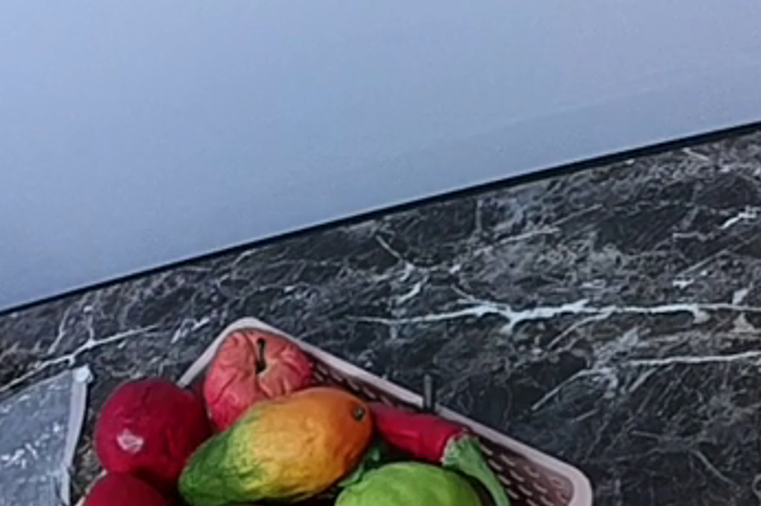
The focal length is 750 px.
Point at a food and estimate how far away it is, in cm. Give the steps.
Position in the image: (295, 445)
Edges: (259, 403), (289, 498)
Apparent size = sqrt((289 - 259)^2 + (498 - 403)^2) = 100 px
Physical size: about 5.0 cm
Depth = focal length * physical size / apparent size = 750 * 5.0 / 100 = 37.5 cm
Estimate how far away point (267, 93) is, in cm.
62.7
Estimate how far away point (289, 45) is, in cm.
59.0
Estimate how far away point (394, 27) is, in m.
0.573
